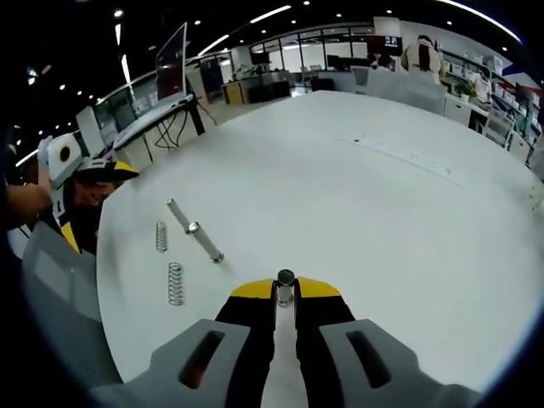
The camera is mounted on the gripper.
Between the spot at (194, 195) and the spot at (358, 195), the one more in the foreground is the spot at (358, 195).
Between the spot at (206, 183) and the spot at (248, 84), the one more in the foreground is the spot at (206, 183).
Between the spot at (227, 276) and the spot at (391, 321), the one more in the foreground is the spot at (391, 321).
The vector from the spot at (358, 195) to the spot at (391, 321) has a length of seventeen centimetres.
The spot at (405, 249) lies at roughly sixteen centimetres from the camera.
